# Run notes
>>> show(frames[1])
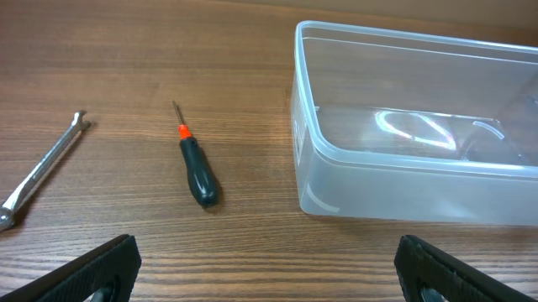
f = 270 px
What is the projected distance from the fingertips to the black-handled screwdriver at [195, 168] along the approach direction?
147 mm
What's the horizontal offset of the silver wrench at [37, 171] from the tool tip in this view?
left: 204 mm
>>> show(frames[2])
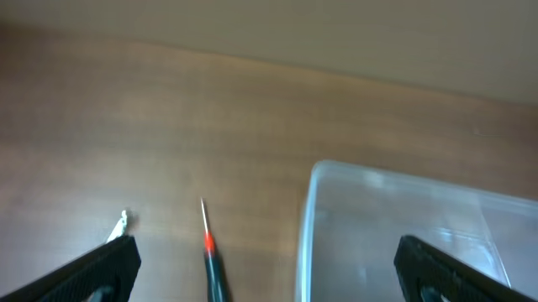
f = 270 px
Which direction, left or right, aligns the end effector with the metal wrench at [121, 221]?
left
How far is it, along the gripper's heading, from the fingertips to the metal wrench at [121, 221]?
198 mm
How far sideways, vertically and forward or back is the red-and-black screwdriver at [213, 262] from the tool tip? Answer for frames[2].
left: 68 mm; down: 190 mm; forward: 163 mm
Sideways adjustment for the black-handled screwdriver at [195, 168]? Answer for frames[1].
left: 68 mm
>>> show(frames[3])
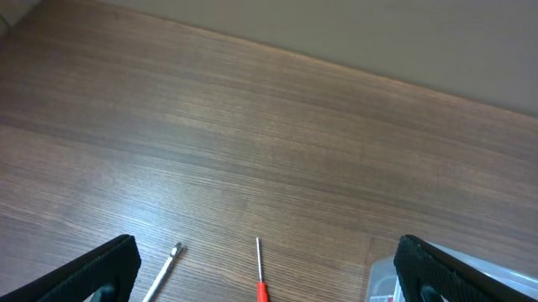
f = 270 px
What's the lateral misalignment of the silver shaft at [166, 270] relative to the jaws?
left: 117 mm
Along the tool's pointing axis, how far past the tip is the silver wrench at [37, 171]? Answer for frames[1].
134 mm
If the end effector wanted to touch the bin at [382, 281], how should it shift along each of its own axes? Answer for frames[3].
right: 134 mm; down: 207 mm; forward: 150 mm
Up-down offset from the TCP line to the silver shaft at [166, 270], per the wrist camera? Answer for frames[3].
down: 185 mm
